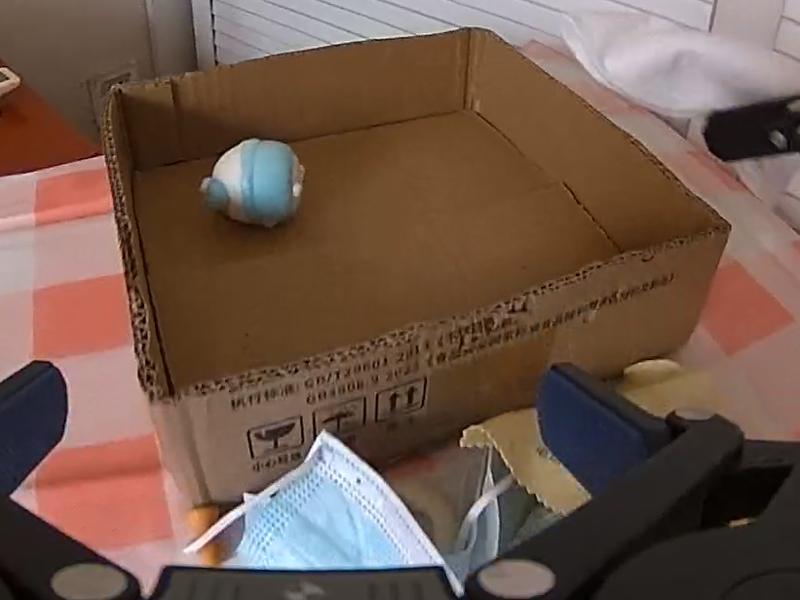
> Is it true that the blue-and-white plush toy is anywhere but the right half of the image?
Yes
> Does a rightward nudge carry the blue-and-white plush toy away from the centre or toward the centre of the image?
Toward the centre
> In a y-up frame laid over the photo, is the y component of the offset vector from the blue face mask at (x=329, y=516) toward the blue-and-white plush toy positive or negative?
Positive
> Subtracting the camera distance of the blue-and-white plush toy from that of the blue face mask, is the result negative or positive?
Negative
